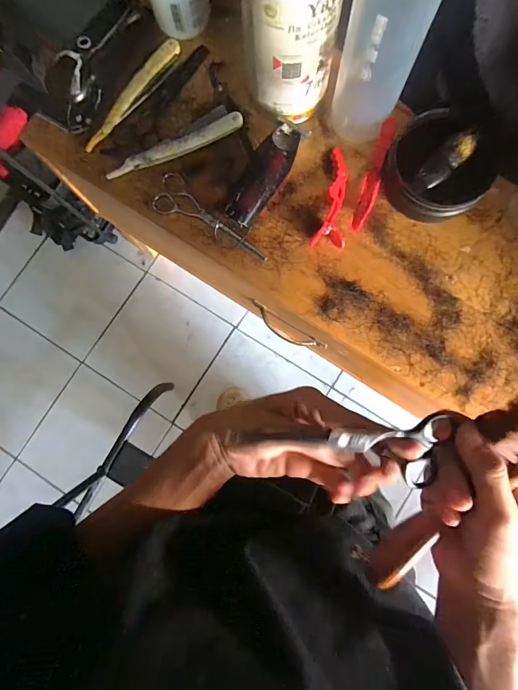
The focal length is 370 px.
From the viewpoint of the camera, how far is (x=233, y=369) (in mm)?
1289

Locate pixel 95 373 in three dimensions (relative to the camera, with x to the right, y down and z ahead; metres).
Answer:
(-0.578, 0.102, 1.294)

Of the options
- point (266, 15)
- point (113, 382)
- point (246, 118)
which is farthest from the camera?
point (113, 382)

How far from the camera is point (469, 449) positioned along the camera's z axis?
0.768ft

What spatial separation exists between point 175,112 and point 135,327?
0.98 m

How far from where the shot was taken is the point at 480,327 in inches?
14.66

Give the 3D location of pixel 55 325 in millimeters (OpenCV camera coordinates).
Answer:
(-812, -79, 1462)

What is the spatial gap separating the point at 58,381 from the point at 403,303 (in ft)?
4.30

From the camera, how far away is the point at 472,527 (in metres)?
0.23

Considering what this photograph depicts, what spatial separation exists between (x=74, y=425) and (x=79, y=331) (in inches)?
13.91

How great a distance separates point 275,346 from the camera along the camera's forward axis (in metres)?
1.28

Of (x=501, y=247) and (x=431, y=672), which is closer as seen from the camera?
(x=431, y=672)

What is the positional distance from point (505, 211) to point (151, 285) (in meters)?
1.12

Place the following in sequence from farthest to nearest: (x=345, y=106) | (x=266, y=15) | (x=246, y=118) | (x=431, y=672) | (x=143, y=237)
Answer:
(x=143, y=237)
(x=246, y=118)
(x=345, y=106)
(x=266, y=15)
(x=431, y=672)

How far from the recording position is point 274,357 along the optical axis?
4.207 ft

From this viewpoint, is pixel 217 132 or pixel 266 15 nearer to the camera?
pixel 266 15

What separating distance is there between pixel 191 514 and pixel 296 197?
1.077 ft

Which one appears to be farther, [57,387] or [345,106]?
[57,387]

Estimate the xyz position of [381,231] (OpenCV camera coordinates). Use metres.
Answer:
(0.130, -0.120, 0.386)

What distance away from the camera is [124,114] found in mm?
406

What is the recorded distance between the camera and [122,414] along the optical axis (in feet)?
4.16

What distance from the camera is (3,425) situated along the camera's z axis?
1.28m

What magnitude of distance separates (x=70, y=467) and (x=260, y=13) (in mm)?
1312
